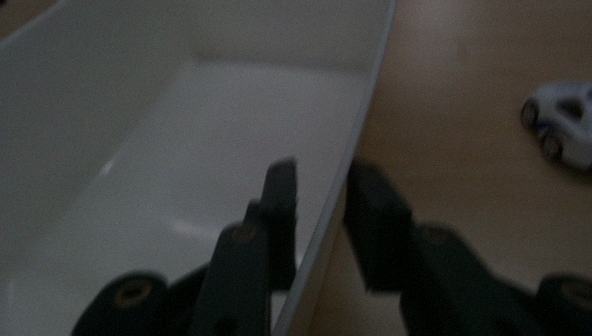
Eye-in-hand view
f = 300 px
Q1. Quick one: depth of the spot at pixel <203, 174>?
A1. Close to 21.1 centimetres.

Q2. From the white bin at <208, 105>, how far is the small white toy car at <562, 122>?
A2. Just about 23.8 centimetres.

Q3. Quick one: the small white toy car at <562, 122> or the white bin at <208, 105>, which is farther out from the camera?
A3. Looks like the white bin.

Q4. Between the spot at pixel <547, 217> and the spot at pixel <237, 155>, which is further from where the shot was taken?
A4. The spot at pixel <237, 155> is more distant.

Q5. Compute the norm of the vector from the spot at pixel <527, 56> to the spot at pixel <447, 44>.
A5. About 5.9 centimetres.

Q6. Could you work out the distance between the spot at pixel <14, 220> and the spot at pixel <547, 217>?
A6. Somewhere around 30.1 centimetres.

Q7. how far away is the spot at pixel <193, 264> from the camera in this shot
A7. Its depth is about 17.3 centimetres.

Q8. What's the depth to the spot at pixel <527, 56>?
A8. About 23.6 centimetres.

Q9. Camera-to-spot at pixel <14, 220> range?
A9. 17.7 centimetres or so.

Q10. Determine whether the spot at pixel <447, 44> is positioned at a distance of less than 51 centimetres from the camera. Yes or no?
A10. yes

